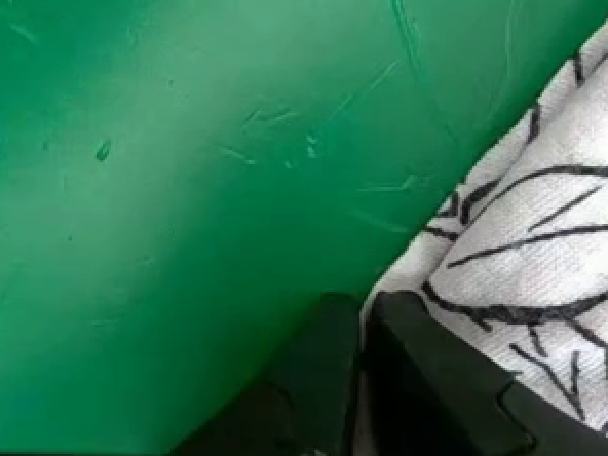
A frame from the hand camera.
**Where along the depth axis is pixel <500, 54>, counting from the camera in meters? Answer in JSON.**
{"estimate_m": 0.105}

**Let me know the depth of pixel <459, 311>. Give it in meters. Answer in JSON.**
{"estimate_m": 0.103}

**depth of pixel <438, 317>
Give it in meters. Answer in JSON.**
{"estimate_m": 0.104}

